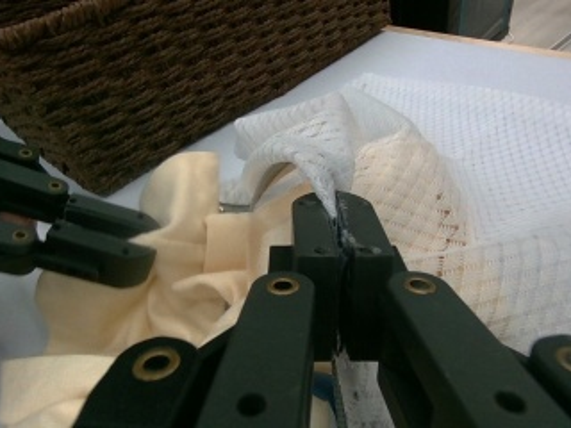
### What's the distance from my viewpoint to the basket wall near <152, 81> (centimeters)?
28.8 cm.

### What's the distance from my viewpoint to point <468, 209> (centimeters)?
21.5 cm.

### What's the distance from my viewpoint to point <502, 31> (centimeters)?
157.7 cm.

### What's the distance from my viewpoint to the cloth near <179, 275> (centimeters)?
17.4 cm.

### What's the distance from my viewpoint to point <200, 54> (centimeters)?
30.3 cm.

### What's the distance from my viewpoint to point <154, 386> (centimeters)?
5.4 cm.

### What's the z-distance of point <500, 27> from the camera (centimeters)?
155.5 cm.

